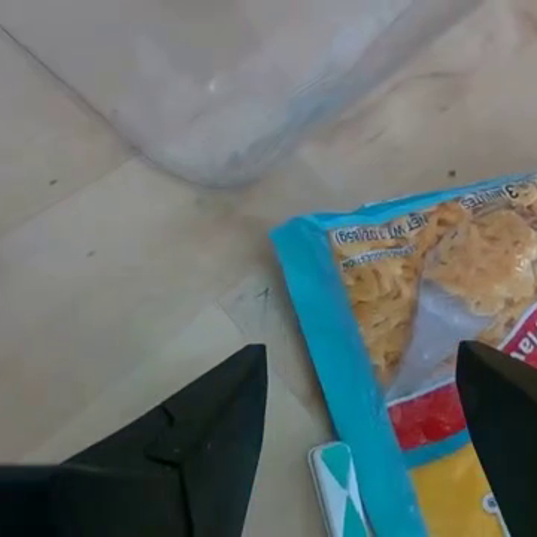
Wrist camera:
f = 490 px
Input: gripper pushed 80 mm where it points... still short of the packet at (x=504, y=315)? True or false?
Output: False
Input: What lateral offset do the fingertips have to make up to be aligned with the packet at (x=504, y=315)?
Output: 46 mm right, approximately.
